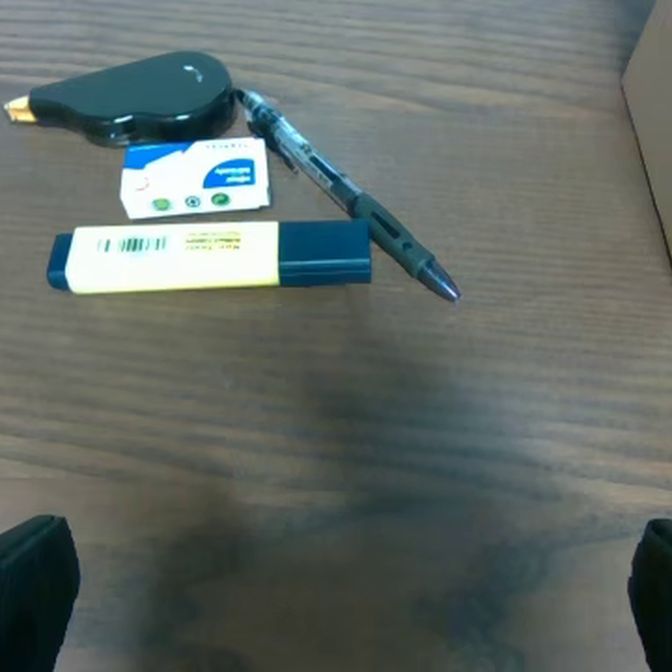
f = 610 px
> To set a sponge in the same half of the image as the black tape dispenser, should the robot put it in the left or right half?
left
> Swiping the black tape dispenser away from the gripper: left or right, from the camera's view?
left
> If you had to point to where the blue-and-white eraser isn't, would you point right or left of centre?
right
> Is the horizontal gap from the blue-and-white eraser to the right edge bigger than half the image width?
yes
